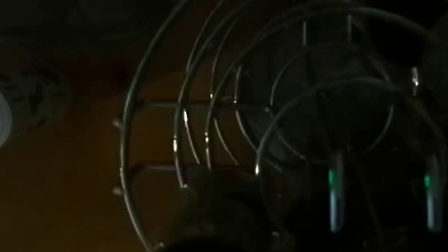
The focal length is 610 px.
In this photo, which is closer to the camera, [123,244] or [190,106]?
[190,106]

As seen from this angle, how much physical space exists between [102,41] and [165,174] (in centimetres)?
9.9

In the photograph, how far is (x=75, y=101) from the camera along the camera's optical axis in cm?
42.2

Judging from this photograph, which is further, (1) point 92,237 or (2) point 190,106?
(1) point 92,237

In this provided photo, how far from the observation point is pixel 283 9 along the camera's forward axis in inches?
15.18

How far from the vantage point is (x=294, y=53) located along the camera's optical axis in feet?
1.262

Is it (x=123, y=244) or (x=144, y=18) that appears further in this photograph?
(x=123, y=244)

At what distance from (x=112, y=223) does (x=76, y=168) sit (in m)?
0.047

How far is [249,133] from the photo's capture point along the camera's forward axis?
40.1cm

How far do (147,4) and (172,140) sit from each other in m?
0.091

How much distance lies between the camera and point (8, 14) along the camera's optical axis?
0.405 metres

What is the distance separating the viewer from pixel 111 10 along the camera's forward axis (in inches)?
15.68

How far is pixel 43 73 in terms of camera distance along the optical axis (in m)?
0.390

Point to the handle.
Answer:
(337, 191)

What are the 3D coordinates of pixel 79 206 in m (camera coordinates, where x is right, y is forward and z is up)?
(-0.103, 0.440, -0.058)

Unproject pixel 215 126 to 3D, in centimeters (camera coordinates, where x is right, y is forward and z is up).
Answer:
(-0.5, 40.3, -0.1)

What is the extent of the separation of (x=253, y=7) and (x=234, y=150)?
0.095 metres

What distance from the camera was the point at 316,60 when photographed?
1.245 feet
